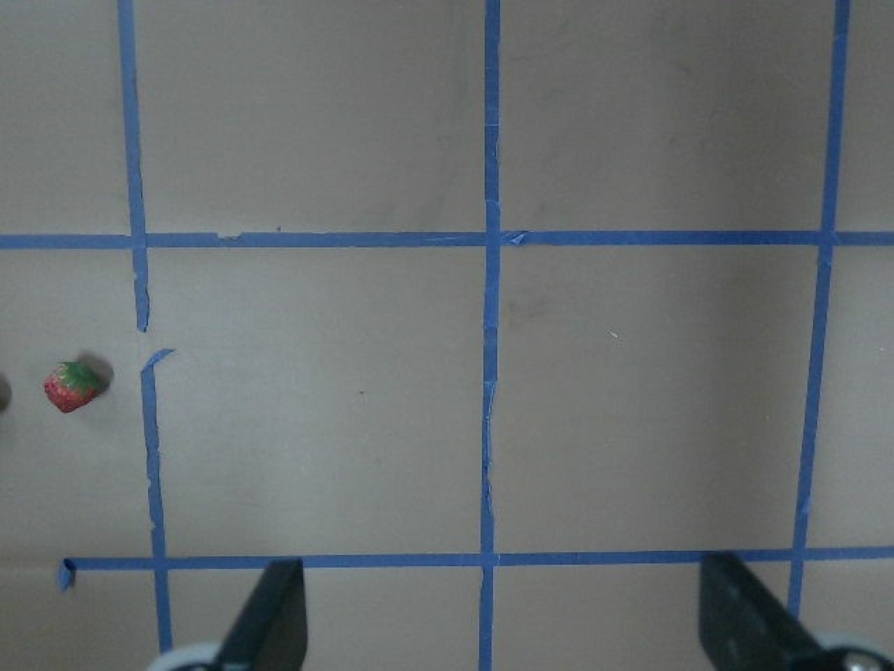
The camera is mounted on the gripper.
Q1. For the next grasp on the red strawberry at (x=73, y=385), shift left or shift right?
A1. left

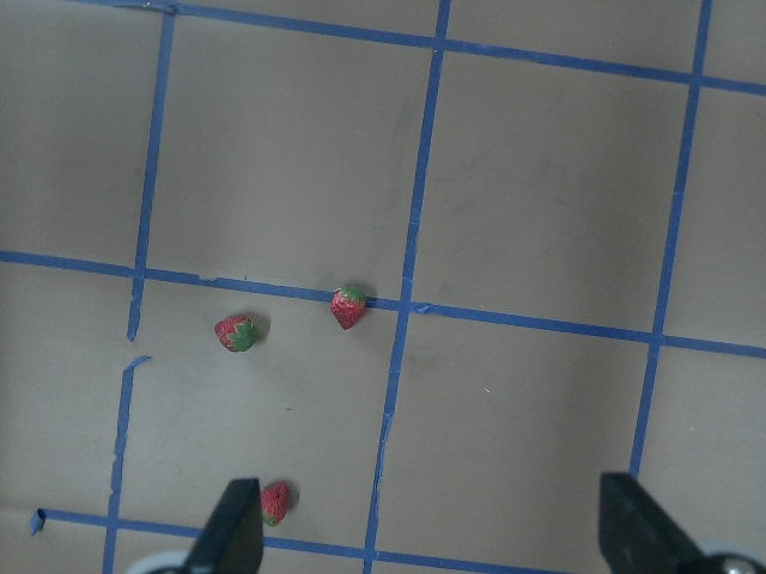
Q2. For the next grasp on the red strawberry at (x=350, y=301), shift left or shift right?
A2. left

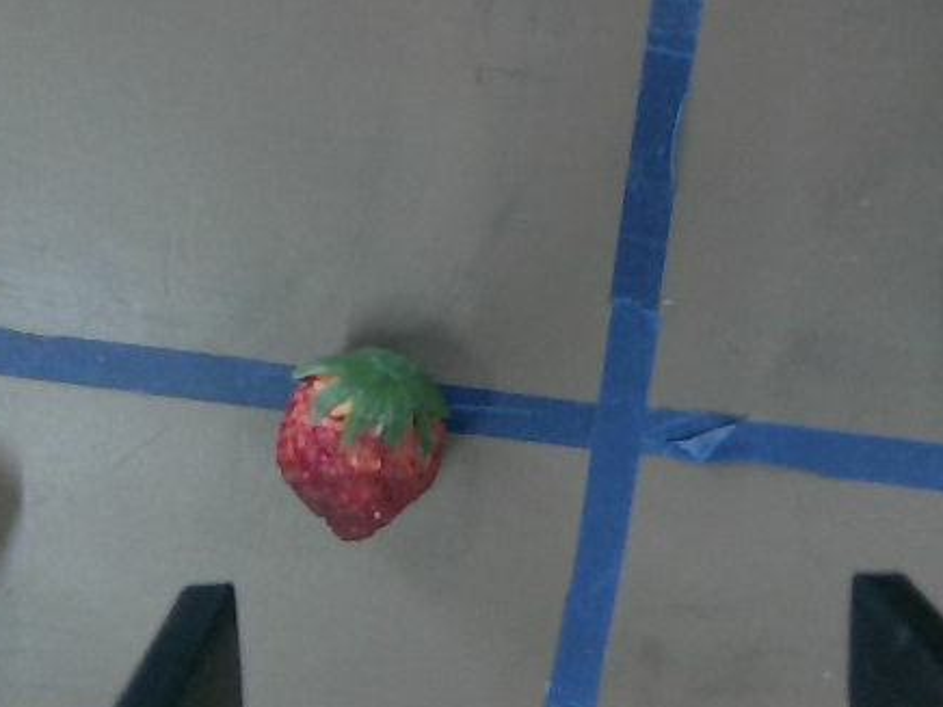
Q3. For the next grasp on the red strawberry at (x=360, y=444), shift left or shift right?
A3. left

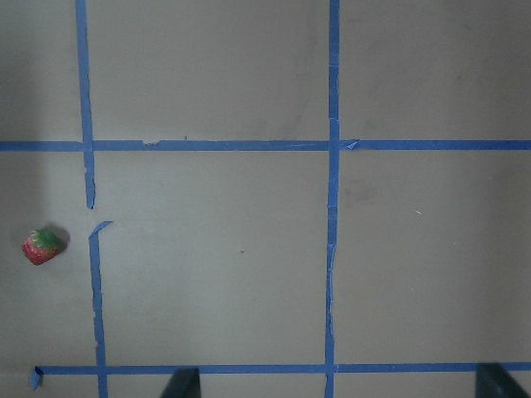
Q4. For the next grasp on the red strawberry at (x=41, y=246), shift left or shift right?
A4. left

